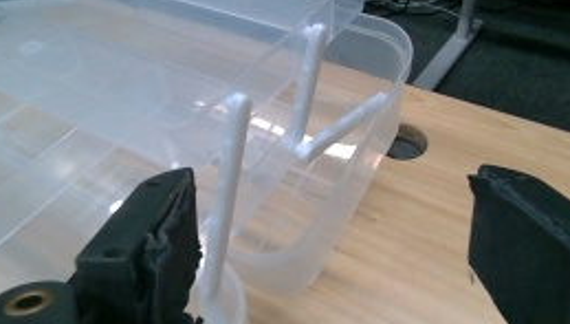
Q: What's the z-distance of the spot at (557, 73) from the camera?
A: 5.1 feet
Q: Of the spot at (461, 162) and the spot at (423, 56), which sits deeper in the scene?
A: the spot at (423, 56)
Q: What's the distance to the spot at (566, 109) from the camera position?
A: 4.7 feet
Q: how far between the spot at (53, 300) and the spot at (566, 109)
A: 5.4 feet
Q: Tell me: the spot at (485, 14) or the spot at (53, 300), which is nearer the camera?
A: the spot at (53, 300)
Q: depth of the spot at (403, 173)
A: 1.4 feet
